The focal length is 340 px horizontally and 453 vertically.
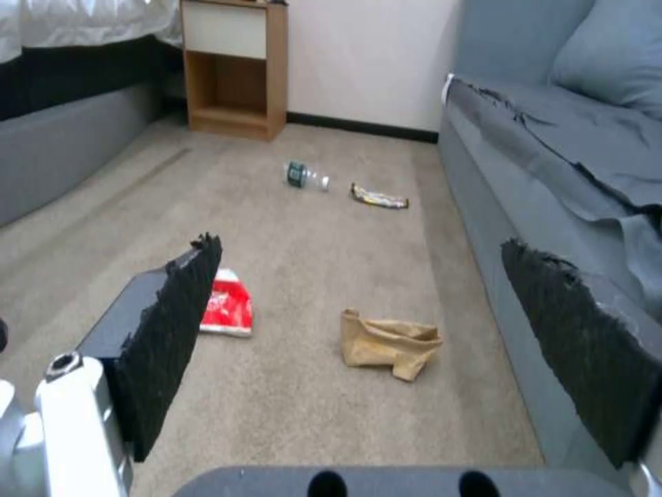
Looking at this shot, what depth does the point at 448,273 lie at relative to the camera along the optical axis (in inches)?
34.61

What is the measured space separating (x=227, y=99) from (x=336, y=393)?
1512mm

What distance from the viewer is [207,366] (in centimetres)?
59.0

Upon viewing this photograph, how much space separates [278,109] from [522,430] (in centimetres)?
146.4

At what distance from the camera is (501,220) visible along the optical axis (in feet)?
2.429

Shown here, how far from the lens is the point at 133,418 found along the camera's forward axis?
0.061 meters

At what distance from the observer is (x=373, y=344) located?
61.5 cm

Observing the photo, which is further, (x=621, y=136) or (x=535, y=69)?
(x=535, y=69)

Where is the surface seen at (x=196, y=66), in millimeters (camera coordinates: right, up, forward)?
(-632, 638, 1553)

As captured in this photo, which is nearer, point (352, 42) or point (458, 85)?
point (458, 85)

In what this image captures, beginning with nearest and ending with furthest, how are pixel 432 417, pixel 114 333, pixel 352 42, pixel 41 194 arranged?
pixel 114 333 → pixel 432 417 → pixel 41 194 → pixel 352 42

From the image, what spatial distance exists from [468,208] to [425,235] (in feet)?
0.479

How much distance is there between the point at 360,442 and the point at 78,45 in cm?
122.1

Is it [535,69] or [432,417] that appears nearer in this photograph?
[432,417]

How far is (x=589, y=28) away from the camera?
47.35 inches

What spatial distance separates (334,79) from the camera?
5.693ft

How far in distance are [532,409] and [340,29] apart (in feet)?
4.956

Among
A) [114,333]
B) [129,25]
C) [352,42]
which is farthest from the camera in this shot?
[352,42]

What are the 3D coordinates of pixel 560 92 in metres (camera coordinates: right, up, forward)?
(0.761, 0.395, 1.117)

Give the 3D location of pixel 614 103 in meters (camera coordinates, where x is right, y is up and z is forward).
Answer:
(0.858, 0.335, 1.024)

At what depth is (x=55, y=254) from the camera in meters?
0.791

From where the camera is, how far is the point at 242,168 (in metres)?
1.298

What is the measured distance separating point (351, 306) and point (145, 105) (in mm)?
1323
